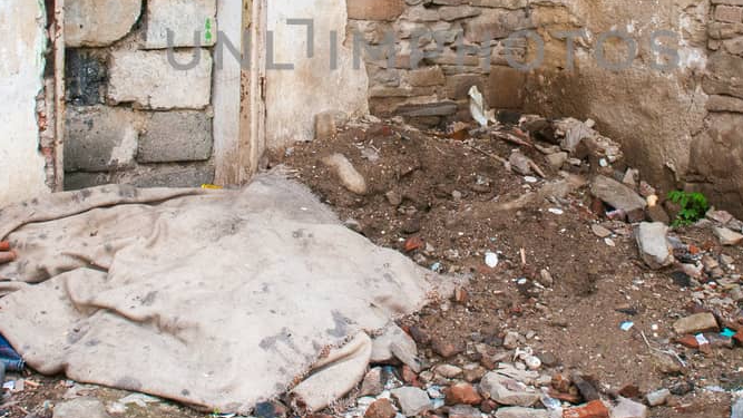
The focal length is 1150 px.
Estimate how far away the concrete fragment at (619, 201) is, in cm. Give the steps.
Opposite edges: (589, 189), (649, 208)
Physical span ≈ 27.9 cm
Span in pixels = √((649 - 589)² + (208 - 189)²) = 63 px
Distance from the camera = focal length × physical span / span in pixels = 1150 × 27.9 / 63 = 509.3 cm
